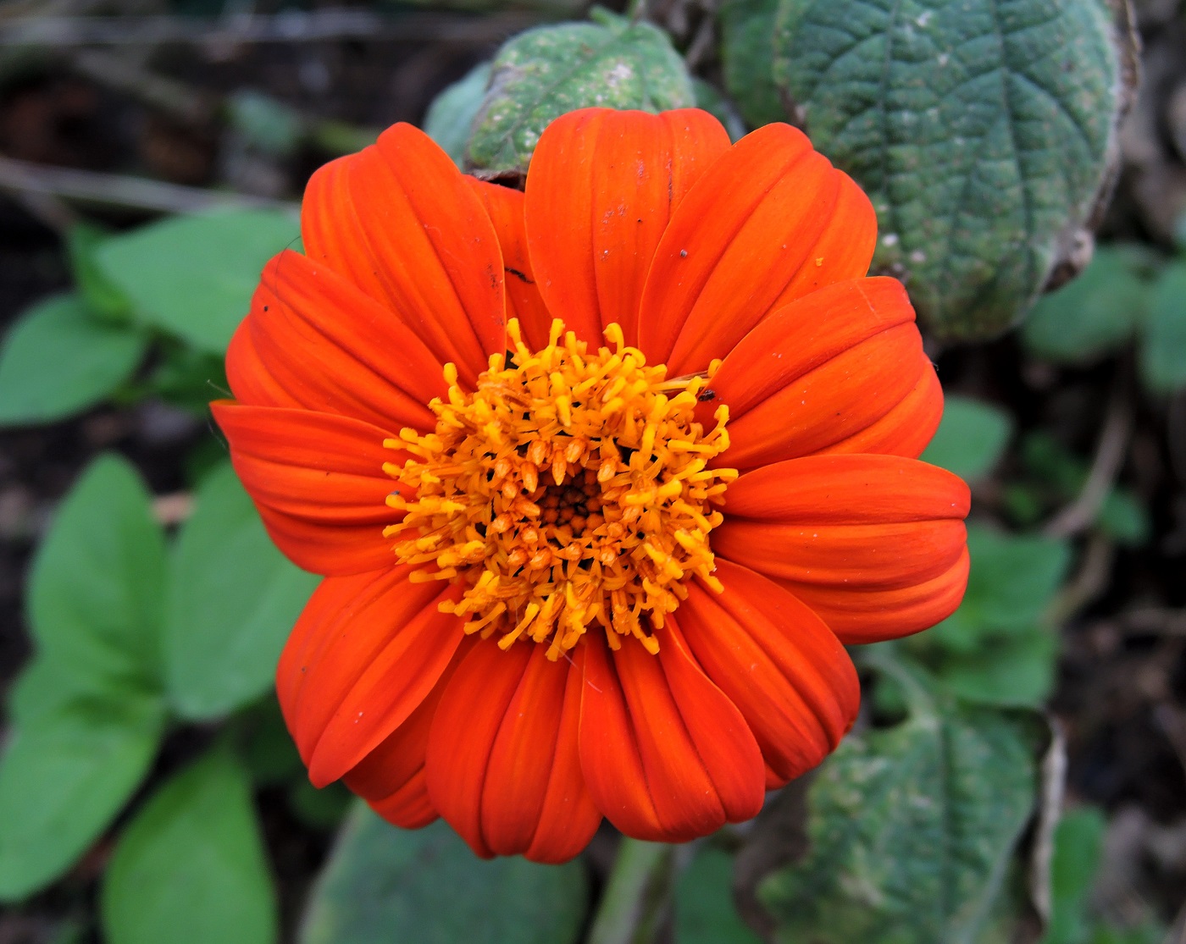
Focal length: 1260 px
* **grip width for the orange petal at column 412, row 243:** 1.4 cm
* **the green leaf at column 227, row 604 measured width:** 1.8 cm
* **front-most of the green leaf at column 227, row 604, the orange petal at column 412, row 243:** the orange petal
